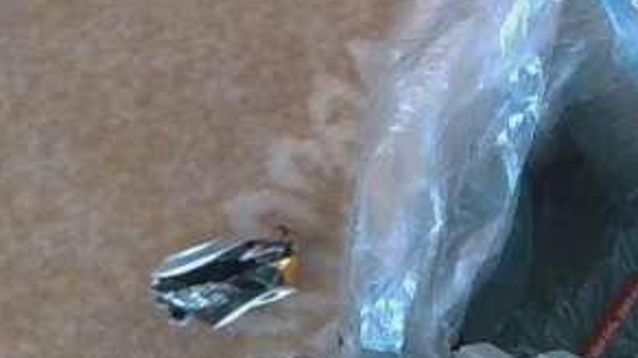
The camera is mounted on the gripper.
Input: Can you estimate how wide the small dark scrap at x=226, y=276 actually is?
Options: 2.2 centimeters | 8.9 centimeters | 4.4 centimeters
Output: 4.4 centimeters
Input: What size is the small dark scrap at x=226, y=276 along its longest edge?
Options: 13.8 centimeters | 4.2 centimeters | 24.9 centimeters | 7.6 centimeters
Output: 7.6 centimeters
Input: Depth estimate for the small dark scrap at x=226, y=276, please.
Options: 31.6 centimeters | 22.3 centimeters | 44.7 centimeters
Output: 44.7 centimeters
